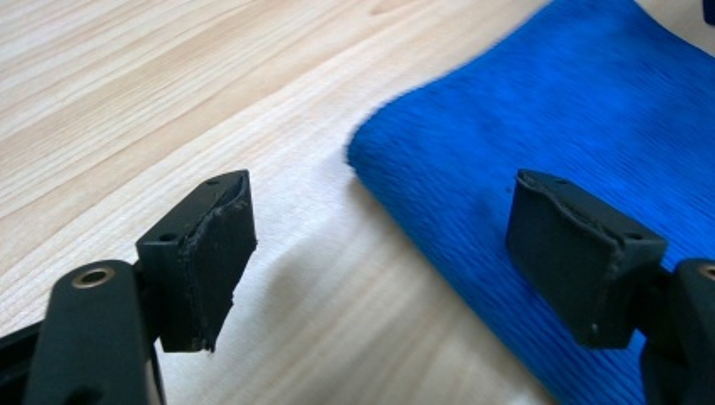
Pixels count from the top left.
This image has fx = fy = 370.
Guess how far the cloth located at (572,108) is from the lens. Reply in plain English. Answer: That's 14.1 cm.
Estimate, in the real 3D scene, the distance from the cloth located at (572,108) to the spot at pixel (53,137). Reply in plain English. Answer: They're about 19.8 cm apart.
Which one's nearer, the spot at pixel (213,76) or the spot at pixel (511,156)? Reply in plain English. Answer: That's the spot at pixel (511,156).
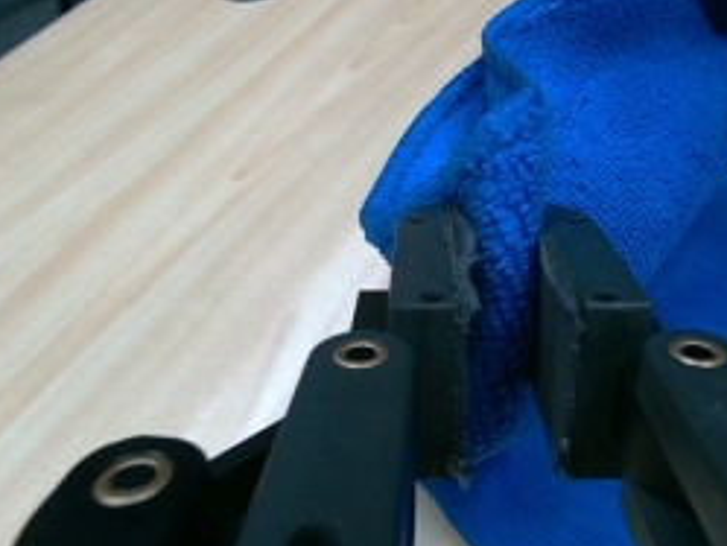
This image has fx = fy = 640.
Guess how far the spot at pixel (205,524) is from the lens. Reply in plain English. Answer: That's 6.4 cm.
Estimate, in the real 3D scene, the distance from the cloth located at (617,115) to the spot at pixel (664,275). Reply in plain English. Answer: They're about 8.5 cm apart.
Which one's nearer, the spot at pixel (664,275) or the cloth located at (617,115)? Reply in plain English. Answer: That's the cloth located at (617,115).
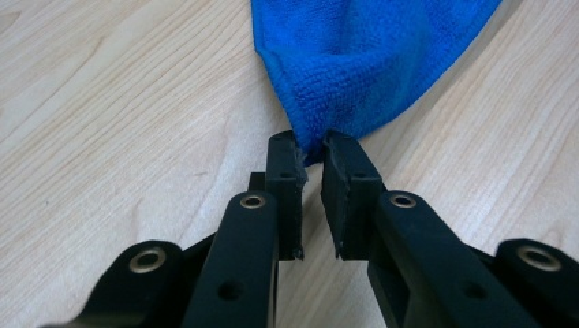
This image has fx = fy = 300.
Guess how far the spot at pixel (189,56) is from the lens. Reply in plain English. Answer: That's 15.7 cm.
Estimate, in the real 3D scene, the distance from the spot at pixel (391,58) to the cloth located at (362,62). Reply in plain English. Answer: They're about 1.3 cm apart.
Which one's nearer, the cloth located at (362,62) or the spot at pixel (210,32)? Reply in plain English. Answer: That's the cloth located at (362,62).
